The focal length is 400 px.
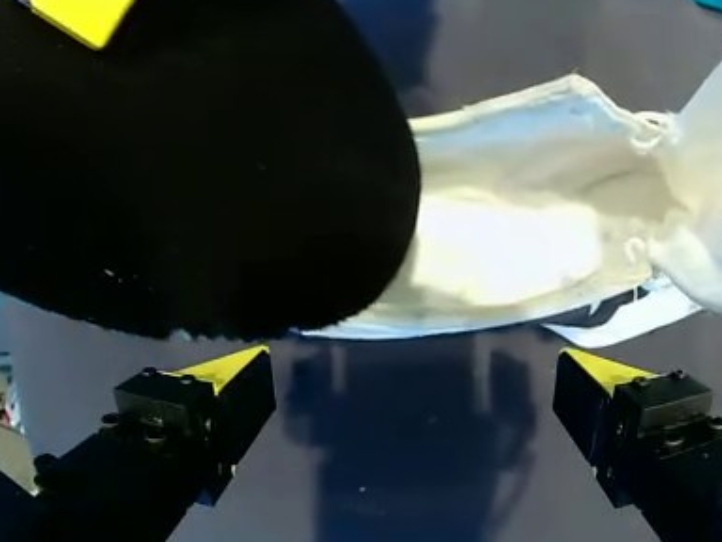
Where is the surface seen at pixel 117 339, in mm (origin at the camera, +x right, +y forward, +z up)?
(-166, 231, -52)

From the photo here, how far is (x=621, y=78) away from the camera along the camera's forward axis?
202mm

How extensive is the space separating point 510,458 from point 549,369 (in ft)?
0.183

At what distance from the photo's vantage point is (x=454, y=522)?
19.5cm

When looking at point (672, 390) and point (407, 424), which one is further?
point (407, 424)

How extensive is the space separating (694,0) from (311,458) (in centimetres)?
47.0

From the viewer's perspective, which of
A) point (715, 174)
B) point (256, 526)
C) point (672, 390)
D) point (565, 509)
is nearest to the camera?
point (672, 390)

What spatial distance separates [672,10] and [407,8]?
232 millimetres

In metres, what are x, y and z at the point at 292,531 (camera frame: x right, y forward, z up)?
(-0.048, 0.206, -0.163)

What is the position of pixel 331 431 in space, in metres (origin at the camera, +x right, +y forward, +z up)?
(-0.018, 0.209, -0.090)

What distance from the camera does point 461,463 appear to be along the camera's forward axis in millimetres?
198

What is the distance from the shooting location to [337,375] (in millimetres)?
211

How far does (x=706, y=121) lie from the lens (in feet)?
0.269

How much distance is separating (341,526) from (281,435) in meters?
0.067

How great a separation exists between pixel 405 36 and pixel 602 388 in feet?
0.767

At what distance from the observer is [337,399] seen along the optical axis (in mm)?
210

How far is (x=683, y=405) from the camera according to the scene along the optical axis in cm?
5.8

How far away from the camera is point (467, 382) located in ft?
0.662

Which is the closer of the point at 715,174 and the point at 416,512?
the point at 715,174

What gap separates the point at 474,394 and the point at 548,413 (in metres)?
0.045

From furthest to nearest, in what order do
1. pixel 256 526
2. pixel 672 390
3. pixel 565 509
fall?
1. pixel 256 526
2. pixel 565 509
3. pixel 672 390

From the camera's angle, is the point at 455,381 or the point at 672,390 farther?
the point at 455,381

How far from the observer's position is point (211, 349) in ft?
0.727
